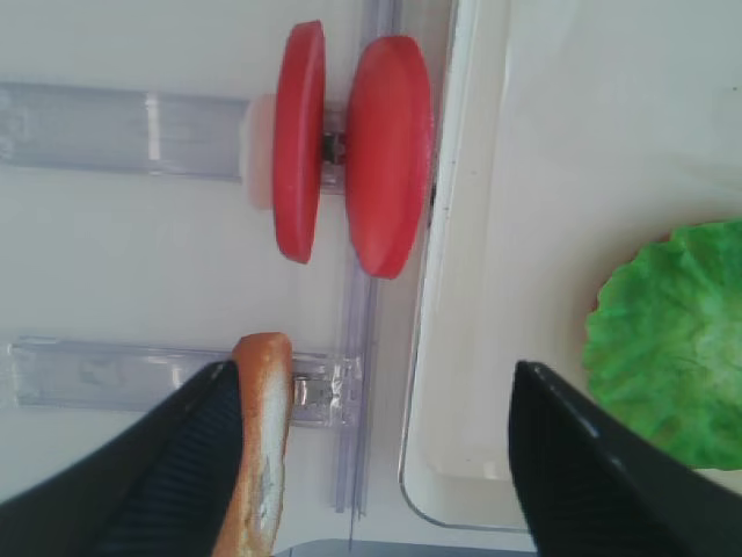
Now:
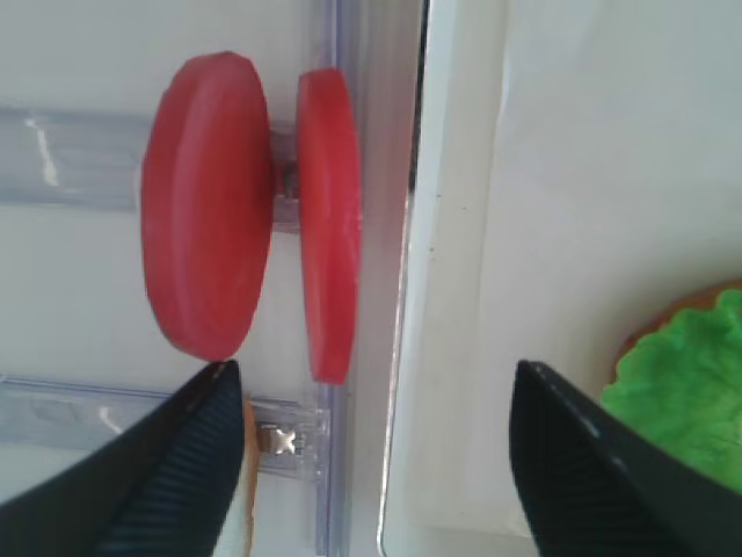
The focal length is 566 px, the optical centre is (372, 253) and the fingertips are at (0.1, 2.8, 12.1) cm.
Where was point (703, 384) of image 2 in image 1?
[666, 309]
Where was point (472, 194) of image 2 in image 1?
[480, 160]
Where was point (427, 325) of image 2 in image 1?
[444, 278]
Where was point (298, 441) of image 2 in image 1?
[326, 391]
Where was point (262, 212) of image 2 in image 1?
[318, 176]
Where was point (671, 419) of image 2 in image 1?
[643, 342]
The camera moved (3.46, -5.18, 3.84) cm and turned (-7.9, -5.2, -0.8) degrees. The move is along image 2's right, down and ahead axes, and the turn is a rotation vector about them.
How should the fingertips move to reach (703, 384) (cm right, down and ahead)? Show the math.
Same point in image 1: (666, 309)
Lens distortion: small
With the camera's turn undone = (666, 309) rotated by (7.9, 5.2, 0.8) degrees = (733, 236)
Parallax in y = 236 - 384 = -148 px
Pixels from centre = 236 - 253 = -17 px
Depth = (focal length * move down - pixels from centre * move ahead) / parallax = (566 * (-5.18) - (-17) * 3.84) / (-148) = (-2931.88 - (-65.28)) / (-148) = -2866.6 / (-148) = 19.4 cm
Right of the camera ≈ 11.2 cm
Down from the camera ≈ 4.4 cm
From the fingertips = (right, down, depth) - fingertips = (11.2, 4.4, 19.4) - (0.1, 2.8, 12.1) = (11.1, 1.6, 7.3) cm
Between the fingers? no
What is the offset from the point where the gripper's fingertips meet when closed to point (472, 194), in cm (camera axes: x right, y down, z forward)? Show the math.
Same point in image 1: (480, 160)
Lens distortion: small
With the camera's turn undone = (480, 160) rotated by (7.9, 5.2, 0.8) degrees = (541, 76)
Parallax in y = 76 - 194 = -118 px
Pixels from centre = 76 - 253 = -177 px
Depth = (focal length * move down - pixels from centre * move ahead) / parallax = (566 * (-5.18) - (-177) * 3.84) / (-118) = (-2931.88 - (-679.68)) / (-118) = -2252.2 / (-118) = 19.1 cm
Right of the camera = (x - centre x) * depth / focal length = (472 - 372) * 19.1 / 566 = 3.4 cm
Down from the camera = (y - centre y) * depth / focal length = (194 - 253) * 19.1 / 566 = -2.0 cm
From the fingertips = (right, down, depth) - fingertips = (3.4, -2.0, 19.1) - (0.1, 2.8, 12.1) = (3.3, -4.8, 7.0) cm
Between the fingers? no
